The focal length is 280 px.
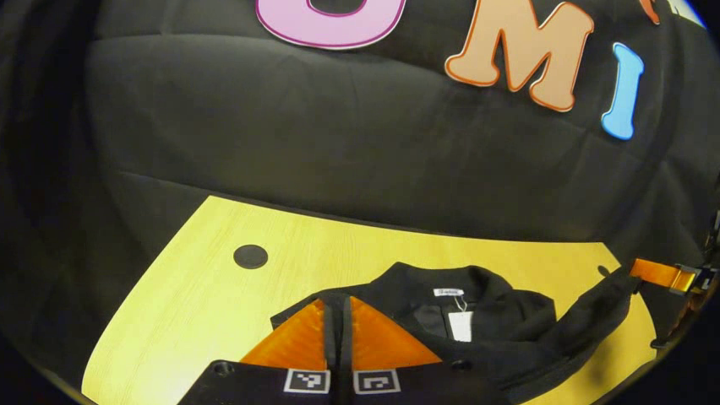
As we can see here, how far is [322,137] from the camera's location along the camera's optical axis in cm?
44.1

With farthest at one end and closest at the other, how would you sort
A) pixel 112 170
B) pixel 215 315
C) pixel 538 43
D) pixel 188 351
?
pixel 112 170 > pixel 538 43 > pixel 215 315 > pixel 188 351

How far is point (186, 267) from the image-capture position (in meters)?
0.308

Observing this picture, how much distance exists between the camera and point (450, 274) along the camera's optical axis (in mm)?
404

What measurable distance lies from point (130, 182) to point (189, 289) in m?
0.428

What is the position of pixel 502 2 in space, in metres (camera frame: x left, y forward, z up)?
(-0.267, 0.290, 0.385)

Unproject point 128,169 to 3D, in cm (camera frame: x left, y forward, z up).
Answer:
(54.8, 45.4, 6.9)

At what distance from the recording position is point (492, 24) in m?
0.321

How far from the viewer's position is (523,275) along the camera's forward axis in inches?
17.68

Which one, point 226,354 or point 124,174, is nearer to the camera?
point 226,354

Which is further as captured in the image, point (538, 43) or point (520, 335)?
point (538, 43)

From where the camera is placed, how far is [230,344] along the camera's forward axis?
237 millimetres

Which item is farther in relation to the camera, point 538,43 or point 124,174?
point 124,174

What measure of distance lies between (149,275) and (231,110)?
33.8 cm

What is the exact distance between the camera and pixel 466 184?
50.3 cm

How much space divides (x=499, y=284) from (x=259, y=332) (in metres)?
0.340

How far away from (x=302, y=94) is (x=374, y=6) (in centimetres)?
21.4

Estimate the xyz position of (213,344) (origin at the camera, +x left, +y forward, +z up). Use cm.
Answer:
(15.8, 22.9, -19.0)

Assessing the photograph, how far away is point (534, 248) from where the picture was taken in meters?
0.540

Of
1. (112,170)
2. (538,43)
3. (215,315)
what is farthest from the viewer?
(112,170)

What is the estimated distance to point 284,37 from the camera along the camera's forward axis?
1.130 ft

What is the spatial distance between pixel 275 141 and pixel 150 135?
0.287 meters

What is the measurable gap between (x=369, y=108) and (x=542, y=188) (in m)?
0.442
